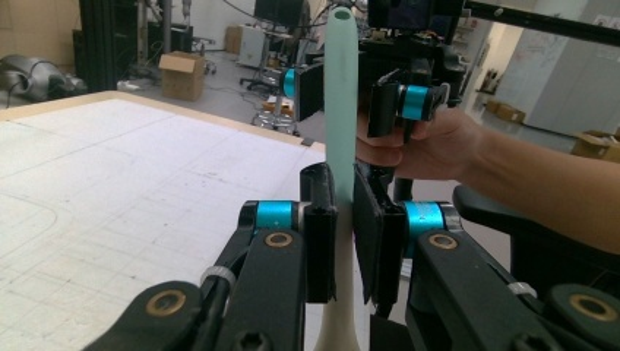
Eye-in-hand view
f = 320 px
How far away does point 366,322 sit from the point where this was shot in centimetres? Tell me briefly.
Somewhere near 24.8 cm.

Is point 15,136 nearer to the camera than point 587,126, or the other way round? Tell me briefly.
That would be point 15,136.

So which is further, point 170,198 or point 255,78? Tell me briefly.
Point 255,78 is more distant.

